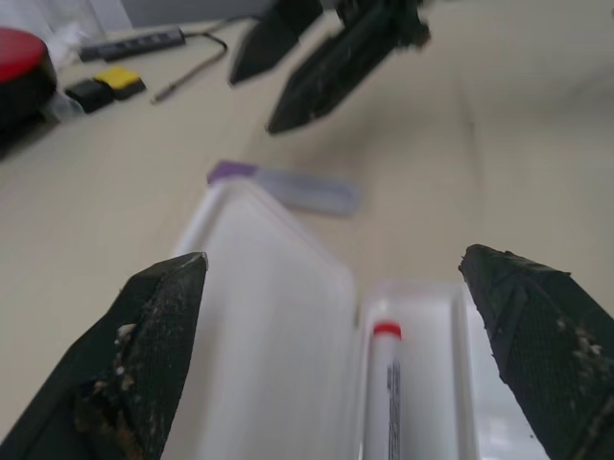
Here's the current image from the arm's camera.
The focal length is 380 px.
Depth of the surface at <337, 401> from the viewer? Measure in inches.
about 6.6 in

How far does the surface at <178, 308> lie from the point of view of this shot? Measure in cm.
about 8.1 cm

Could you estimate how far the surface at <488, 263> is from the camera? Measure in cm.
about 9.1 cm

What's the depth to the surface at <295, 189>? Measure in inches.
about 10.8 in

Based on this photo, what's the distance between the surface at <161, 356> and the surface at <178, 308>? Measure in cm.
about 1.3 cm

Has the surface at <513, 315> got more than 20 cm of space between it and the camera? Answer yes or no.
no

